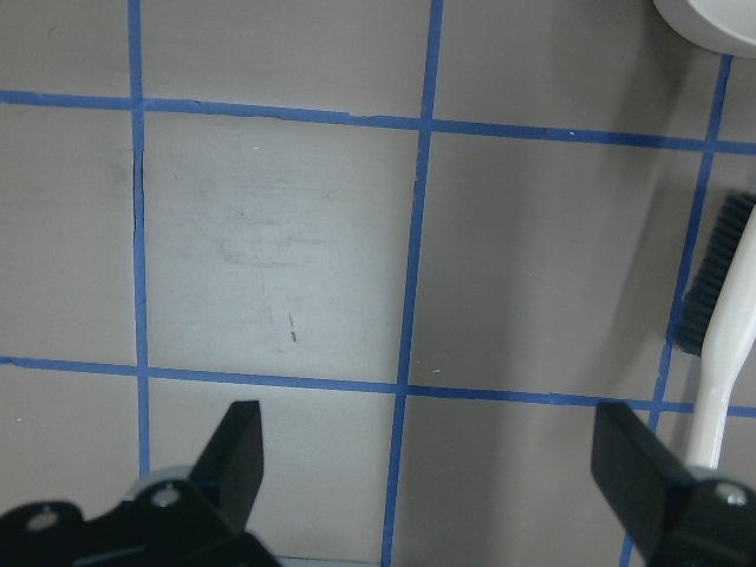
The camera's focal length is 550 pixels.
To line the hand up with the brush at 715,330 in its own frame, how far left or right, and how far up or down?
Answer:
right: 9.6 in; down: 2.2 in
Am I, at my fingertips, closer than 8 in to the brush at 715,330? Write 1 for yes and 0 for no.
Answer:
0
